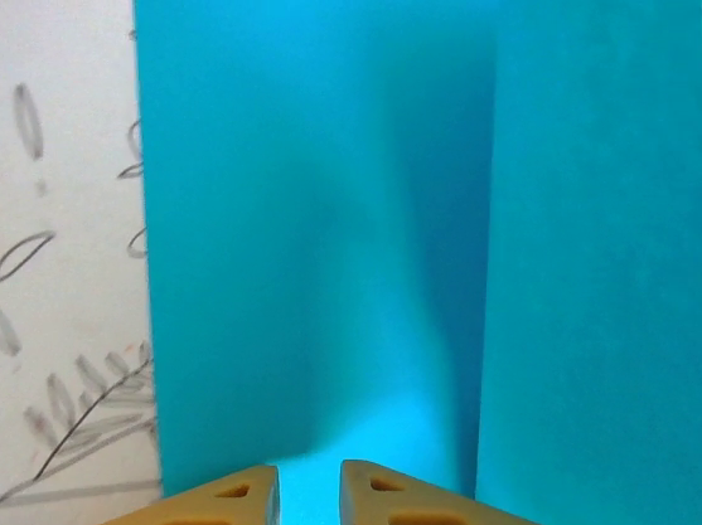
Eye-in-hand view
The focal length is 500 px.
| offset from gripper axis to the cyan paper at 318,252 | Right: 0.1 cm and up: 4.4 cm |
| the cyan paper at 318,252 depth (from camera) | 8.2 cm |
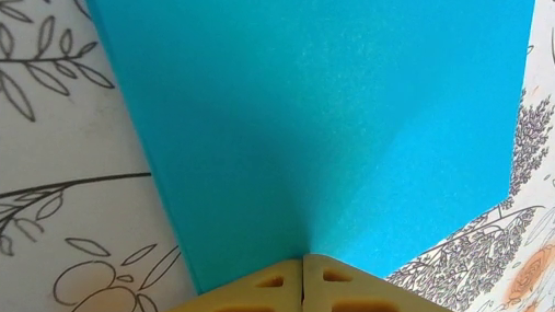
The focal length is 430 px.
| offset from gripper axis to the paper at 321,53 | Right: 0.3 cm and up: 5.0 cm |
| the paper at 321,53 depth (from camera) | 7.4 cm |
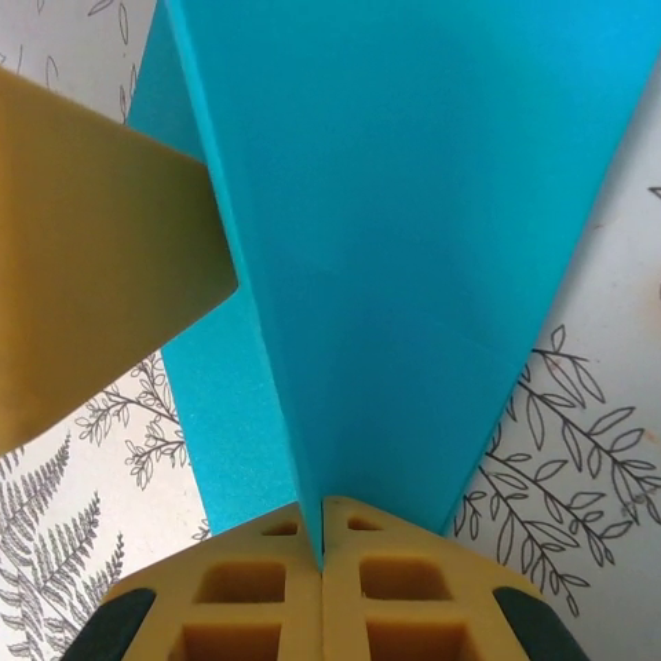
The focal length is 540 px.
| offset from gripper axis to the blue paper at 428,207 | Right: 1.4 cm and up: 5.4 cm |
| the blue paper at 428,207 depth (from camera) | 7.5 cm |
